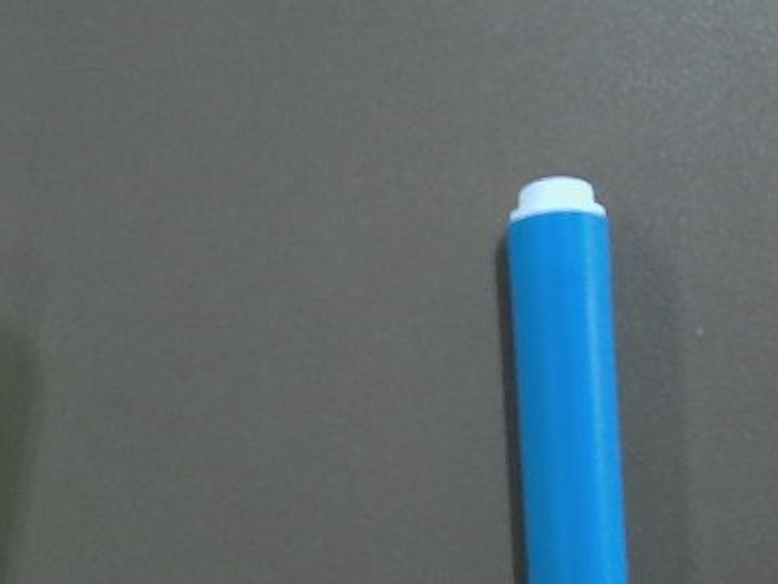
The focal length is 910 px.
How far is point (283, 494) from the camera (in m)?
0.15
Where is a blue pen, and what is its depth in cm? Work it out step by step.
Position in the image: (557, 235)
Edge pixels: (526, 518), (623, 513)
Size in the image = sqrt((623 - 526)^2 + (518 - 513)^2) = 97 px
Actual size ≈ 1.5 cm
Depth = focal length * actual size / size in the image = 910 * 1.5 / 97 = 14.1 cm
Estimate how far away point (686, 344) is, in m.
0.15
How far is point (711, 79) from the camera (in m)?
0.15
